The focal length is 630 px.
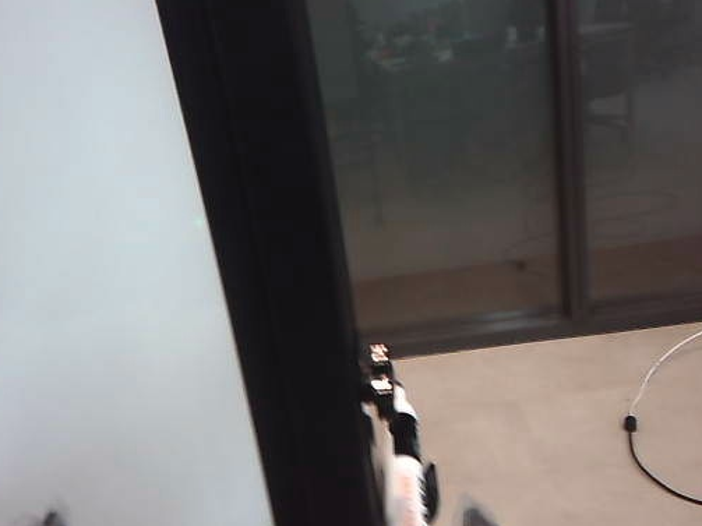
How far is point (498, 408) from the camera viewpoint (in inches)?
65.28

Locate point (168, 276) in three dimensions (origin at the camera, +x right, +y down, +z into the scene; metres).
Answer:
(-0.057, 0.004, 0.197)

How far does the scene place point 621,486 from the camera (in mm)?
1340

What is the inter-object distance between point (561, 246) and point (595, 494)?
0.750 metres

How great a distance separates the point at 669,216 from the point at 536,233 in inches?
14.24

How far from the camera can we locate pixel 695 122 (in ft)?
5.704

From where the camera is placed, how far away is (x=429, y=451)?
5.005 ft

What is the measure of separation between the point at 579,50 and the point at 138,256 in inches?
66.78

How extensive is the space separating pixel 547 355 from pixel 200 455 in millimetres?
1786

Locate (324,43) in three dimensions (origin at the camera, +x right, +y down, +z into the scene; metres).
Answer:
(-0.069, -0.568, 1.659)

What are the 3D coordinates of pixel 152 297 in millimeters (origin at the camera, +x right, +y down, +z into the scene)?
(-63, 11, 200)

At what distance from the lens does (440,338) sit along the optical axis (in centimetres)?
193.3

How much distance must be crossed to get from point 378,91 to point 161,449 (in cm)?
157.9

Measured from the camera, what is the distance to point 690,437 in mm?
1457

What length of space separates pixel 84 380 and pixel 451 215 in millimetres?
1671

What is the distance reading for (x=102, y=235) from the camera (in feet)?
0.636

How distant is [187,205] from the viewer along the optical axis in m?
0.189

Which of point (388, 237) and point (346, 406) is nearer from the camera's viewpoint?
point (346, 406)

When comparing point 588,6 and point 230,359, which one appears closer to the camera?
point 230,359

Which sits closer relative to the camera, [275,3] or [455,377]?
[275,3]

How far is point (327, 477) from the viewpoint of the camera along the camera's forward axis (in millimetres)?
200
